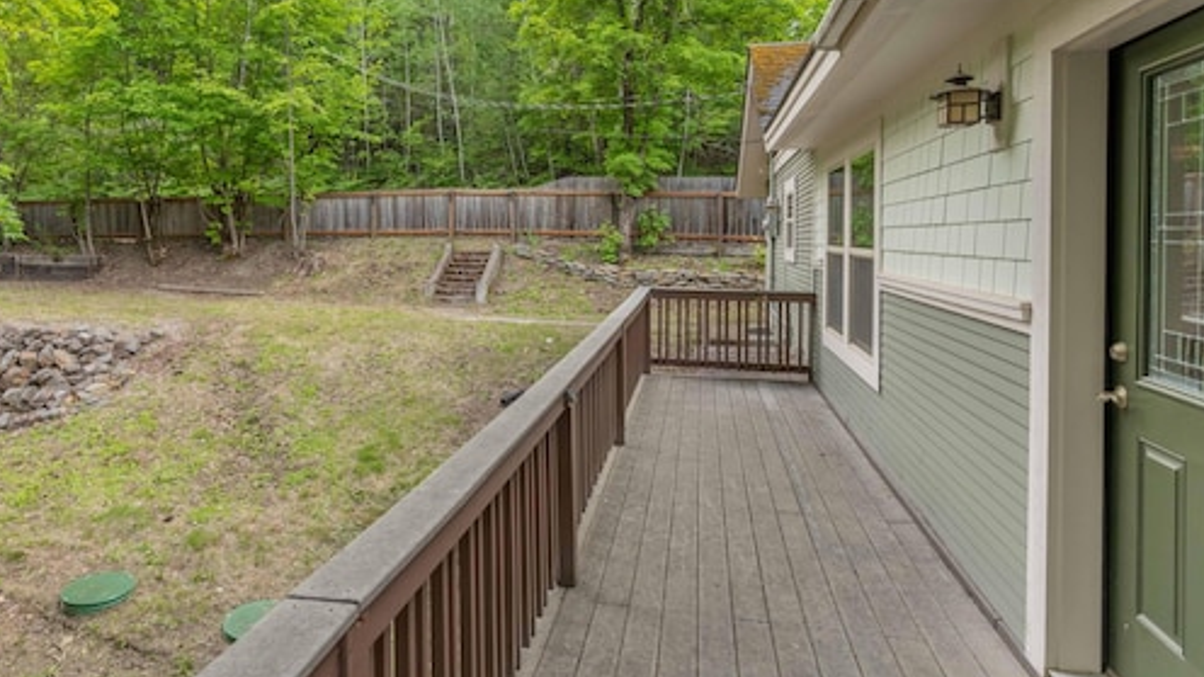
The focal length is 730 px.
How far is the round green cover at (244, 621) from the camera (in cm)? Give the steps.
Edge pixels: (224, 639), (269, 598)
Physical size ≈ 39.6 cm
Size in pixels = √((269 − 224)² + (639 − 598)²) = 61 px
Depth = focal length × physical size ÷ size in pixels = 730 × 39.6 ÷ 61 = 473.9 cm
